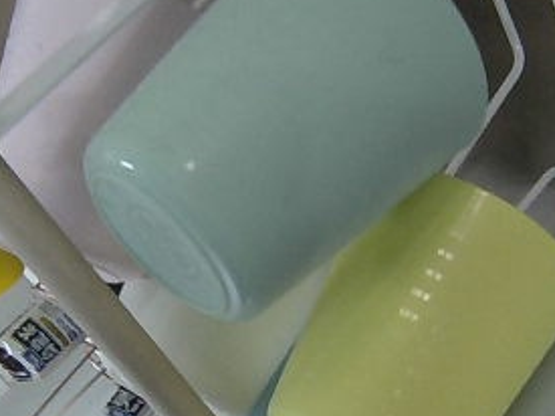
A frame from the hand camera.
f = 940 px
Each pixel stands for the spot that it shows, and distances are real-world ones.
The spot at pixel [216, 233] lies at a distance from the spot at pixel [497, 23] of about 0.169 m.
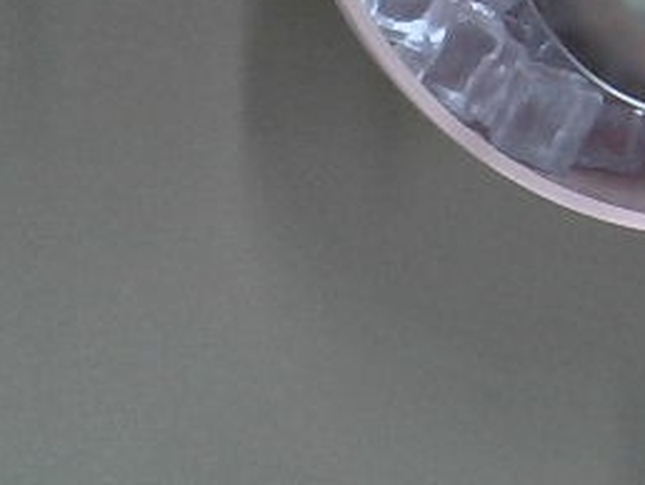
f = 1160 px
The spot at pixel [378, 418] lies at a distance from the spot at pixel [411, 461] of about 0.017 m.
